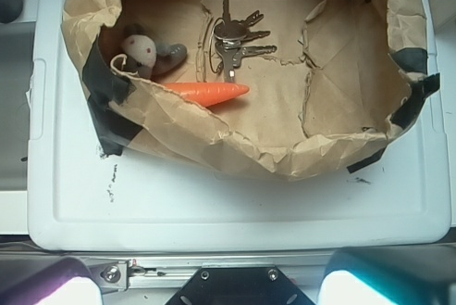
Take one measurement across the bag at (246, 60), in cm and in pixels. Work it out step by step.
True size ≈ 22.3 cm
Endpoints: (72, 60), (426, 60)
Size in pixels = 426 − 72 = 354 px
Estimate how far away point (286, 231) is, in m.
0.282
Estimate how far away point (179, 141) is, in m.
0.190
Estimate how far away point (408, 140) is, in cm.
28.8
